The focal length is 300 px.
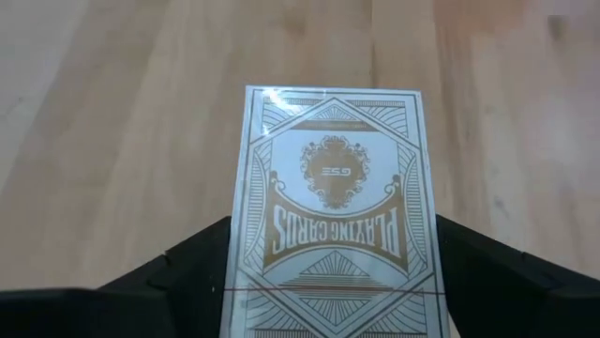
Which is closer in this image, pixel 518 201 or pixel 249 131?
pixel 249 131

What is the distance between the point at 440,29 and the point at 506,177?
0.383ft

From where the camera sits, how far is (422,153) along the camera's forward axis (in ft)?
0.338

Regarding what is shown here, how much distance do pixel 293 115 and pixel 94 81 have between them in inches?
5.59

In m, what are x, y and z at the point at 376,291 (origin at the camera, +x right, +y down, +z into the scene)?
(0.021, 0.034, 0.087)

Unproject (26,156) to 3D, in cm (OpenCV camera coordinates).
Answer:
(-14.5, -0.8, 15.8)

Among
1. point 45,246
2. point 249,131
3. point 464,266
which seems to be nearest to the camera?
point 464,266

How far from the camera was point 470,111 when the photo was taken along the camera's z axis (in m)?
0.196

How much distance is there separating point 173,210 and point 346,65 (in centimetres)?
13.8

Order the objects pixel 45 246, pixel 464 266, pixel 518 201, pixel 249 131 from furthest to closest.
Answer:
pixel 518 201 → pixel 45 246 → pixel 249 131 → pixel 464 266

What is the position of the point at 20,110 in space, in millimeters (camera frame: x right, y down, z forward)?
(-156, -34, 167)

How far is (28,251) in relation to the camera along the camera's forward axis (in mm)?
142

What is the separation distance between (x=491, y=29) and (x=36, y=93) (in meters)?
0.305

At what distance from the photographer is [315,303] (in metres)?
0.086

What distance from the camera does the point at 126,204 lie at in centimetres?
15.4

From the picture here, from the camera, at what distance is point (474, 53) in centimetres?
21.5

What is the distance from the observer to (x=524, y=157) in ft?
0.614

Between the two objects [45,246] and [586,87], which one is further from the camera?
[586,87]

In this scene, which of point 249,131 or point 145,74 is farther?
point 145,74

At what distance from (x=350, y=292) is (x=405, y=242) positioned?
0.023m

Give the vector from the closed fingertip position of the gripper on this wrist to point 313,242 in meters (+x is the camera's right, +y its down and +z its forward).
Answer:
(-0.007, 0.002, -0.017)

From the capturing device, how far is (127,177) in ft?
0.521

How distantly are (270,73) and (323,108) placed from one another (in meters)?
0.094

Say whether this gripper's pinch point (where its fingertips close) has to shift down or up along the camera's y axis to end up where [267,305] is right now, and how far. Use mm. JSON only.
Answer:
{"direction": "down", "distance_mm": 19}

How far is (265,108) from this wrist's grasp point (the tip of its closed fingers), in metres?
0.048

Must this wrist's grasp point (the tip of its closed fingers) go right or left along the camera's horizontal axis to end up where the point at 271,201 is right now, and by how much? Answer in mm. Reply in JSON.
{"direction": "left", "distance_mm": 20}

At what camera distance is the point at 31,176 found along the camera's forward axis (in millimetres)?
154
